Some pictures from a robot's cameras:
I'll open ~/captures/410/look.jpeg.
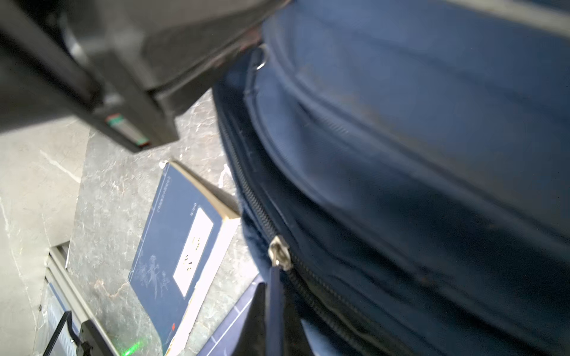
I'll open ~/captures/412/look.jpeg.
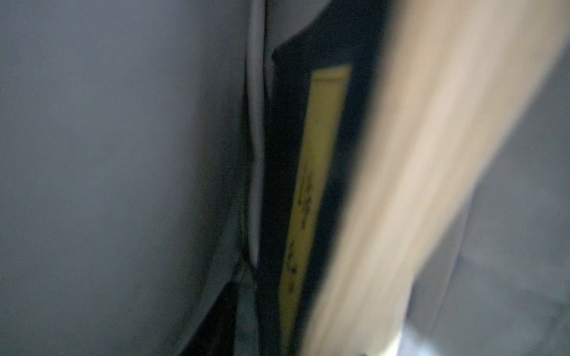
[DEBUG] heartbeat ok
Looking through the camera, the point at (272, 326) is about 0.066 m away.
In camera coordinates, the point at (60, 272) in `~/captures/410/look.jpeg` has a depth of 0.438 m.
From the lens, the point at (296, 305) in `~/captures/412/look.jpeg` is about 0.071 m away.
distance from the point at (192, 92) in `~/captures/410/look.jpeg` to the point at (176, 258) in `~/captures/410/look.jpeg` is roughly 0.211 m
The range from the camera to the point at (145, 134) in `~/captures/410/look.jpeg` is 0.090 m.
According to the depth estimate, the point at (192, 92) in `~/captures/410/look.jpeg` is 0.089 m from the camera.
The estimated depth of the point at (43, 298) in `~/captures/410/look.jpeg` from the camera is 0.478 m.
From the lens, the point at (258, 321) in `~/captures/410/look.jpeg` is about 0.066 m away.
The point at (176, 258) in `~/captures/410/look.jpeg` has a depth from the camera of 0.238 m.
